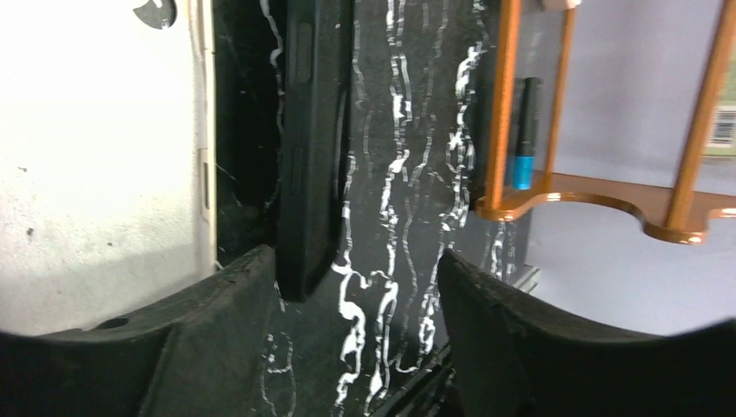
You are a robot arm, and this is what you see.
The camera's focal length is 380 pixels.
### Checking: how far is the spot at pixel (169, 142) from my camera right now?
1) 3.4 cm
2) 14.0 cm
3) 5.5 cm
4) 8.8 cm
2) 14.0 cm

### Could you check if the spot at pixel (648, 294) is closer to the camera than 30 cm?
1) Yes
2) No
2) No

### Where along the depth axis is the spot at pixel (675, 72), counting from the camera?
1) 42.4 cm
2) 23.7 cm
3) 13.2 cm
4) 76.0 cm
1) 42.4 cm

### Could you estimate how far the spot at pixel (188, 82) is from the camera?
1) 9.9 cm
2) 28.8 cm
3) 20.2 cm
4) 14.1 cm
4) 14.1 cm

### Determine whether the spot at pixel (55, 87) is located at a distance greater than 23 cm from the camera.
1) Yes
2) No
2) No

